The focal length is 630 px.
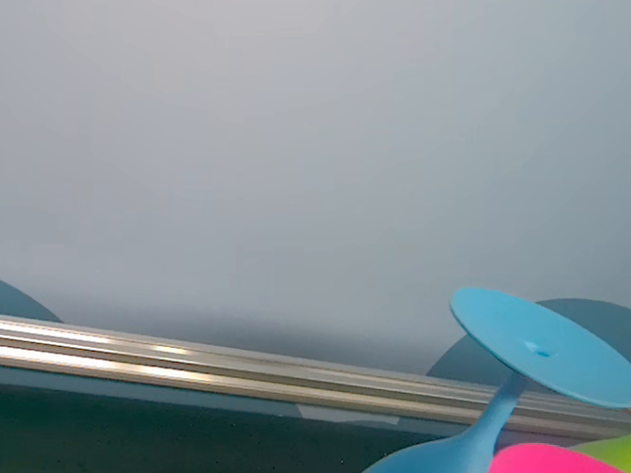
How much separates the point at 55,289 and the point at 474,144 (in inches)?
15.31

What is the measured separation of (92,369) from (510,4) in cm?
43.3

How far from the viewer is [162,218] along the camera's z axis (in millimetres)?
540

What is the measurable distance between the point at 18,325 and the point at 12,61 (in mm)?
203

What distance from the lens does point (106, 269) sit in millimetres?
543

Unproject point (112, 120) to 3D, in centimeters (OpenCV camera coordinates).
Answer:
(-16.2, -8.4, 48.4)

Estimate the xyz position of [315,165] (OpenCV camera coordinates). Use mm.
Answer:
(-8, -53, 573)

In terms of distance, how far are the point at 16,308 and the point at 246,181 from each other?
0.765 ft

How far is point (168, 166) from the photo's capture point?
1.706ft

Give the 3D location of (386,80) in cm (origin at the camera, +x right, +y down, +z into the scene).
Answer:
(4.7, -11.3, 55.9)

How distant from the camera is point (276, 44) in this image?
0.509 m

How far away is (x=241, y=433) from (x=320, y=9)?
369 mm

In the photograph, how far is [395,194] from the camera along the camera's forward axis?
2.029 feet

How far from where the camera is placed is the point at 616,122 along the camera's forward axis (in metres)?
0.665

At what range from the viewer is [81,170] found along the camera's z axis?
49.3 centimetres

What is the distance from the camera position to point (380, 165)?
0.596 m

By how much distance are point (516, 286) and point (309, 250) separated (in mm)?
236

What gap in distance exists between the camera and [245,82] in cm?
51.3
